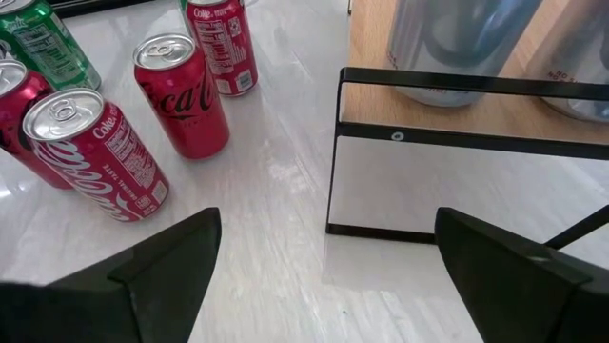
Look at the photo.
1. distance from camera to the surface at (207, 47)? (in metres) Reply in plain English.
The camera sees the surface at (207, 47) at a depth of 0.346 m.
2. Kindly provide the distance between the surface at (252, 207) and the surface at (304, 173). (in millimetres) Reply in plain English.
The actual distance between the surface at (252, 207) and the surface at (304, 173) is close to 67 mm.
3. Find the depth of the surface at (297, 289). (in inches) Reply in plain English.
In camera coordinates, the surface at (297, 289) has a depth of 10.5 in.
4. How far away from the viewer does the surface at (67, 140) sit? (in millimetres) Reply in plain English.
The surface at (67, 140) is at a depth of 211 mm.
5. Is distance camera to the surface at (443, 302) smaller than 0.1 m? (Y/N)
N.
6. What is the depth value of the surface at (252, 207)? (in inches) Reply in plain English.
From the lens, the surface at (252, 207) is about 12.3 in away.
